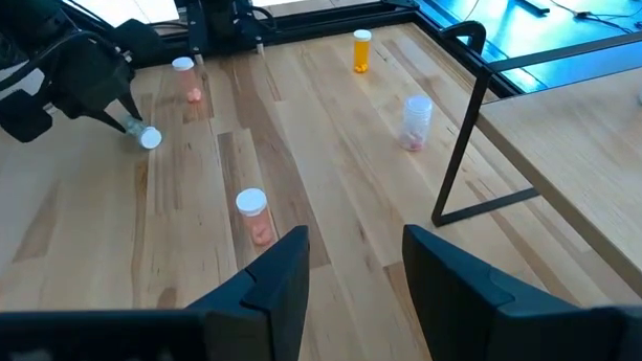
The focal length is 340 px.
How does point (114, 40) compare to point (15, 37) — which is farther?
point (114, 40)

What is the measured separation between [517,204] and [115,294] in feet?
1.347

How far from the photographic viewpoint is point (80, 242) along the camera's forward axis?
13.77 inches

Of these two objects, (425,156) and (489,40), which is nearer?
(425,156)

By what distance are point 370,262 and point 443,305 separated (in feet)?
0.825

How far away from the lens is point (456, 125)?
0.451 metres

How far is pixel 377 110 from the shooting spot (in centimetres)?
47.8

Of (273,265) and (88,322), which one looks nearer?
(88,322)

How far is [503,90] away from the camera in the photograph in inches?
18.99

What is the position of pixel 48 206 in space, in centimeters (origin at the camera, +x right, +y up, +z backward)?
(-30.3, -2.9, -38.3)

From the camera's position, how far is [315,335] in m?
0.281

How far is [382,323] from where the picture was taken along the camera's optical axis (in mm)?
285

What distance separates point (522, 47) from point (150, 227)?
261.3cm

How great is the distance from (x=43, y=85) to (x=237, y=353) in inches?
16.42

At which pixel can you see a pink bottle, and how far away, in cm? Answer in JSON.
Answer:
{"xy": [251, 213], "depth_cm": 29.7}

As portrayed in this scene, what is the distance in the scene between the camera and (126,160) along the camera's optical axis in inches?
16.88

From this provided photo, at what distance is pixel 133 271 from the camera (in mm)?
326

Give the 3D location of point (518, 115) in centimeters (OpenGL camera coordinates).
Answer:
(14.0, 4.6, -23.4)
